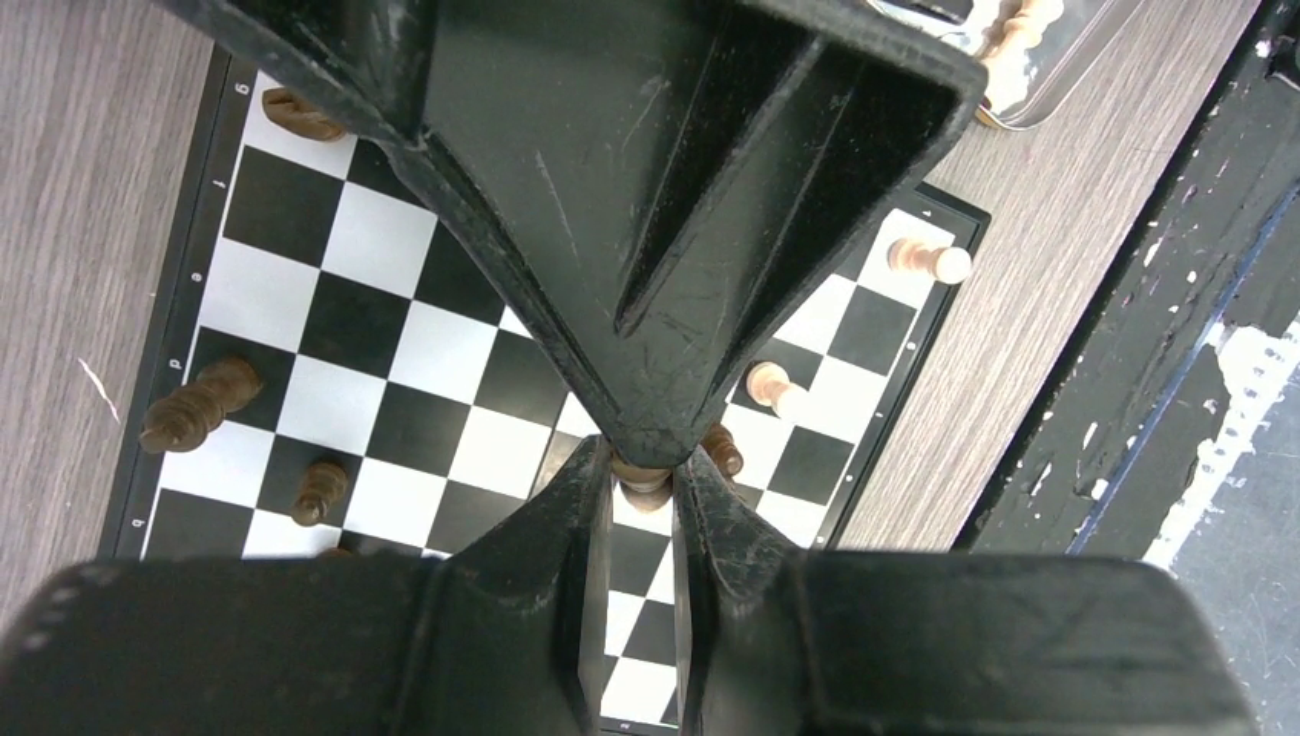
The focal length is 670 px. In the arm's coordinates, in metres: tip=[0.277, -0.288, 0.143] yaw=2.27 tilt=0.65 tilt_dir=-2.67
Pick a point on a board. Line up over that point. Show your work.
Board: at (322, 284)
Where the gripper would land: (635, 451)
Error right in the picture ≈ -0.093 m
Error up in the picture ≈ 0.028 m
Picture right, in the arm's axes = (cos(yaw), sin(yaw)) = (cos(2.27), sin(2.27)) = (-0.644, 0.765)
Picture up, in the arm's axes = (-sin(yaw), cos(yaw)) = (-0.765, -0.644)
Move = error right · picture right + error up · picture up = -0.093 · (-0.644, 0.765) + 0.028 · (-0.765, -0.644) = (0.038, -0.089) m
Goal = tip + move = (0.277, -0.288) + (0.038, -0.089) = (0.315, -0.377) m
Length of the move = √(0.038² + (-0.089)²) = 0.097 m
Lined up before the move (within 0.02 m)? 0.097 ≥ 0.02, so no
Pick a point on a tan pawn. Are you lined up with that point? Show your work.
Tan pawn: at (940, 261)
Where the gripper would land: (635, 451)
Error right in the picture ≈ 0.125 m
Error up in the picture ≈ 0.035 m
Picture right, in the arm's axes = (cos(yaw), sin(yaw)) = (cos(2.27), sin(2.27)) = (-0.644, 0.765)
Picture up, in the arm's axes = (-sin(yaw), cos(yaw)) = (-0.765, -0.644)
Move = error right · picture right + error up · picture up = 0.125 · (-0.644, 0.765) + 0.035 · (-0.765, -0.644) = (-0.107, 0.073) m
Goal = tip + move = (0.277, -0.288) + (-0.107, 0.073) = (0.170, -0.215) m
Length of the move = √((-0.107)² + 0.073²) = 0.130 m
Lined up (within 0.02 m)? 0.130 ≥ 0.02, so no
